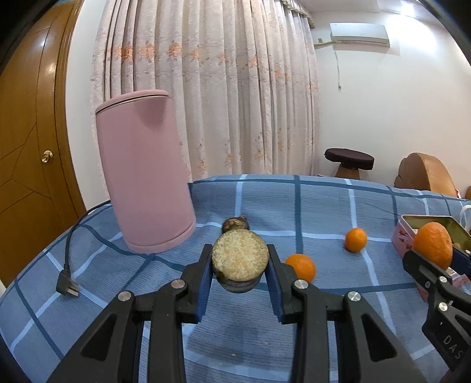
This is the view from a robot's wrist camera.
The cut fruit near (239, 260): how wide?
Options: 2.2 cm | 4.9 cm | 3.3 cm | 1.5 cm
3.3 cm
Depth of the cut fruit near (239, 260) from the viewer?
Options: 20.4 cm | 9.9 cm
9.9 cm
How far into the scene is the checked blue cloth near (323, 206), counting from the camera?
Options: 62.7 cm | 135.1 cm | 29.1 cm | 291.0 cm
29.1 cm
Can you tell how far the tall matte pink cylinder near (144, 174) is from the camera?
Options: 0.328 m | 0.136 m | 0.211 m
0.211 m
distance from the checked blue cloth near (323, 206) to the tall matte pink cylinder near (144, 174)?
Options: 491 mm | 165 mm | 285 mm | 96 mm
285 mm
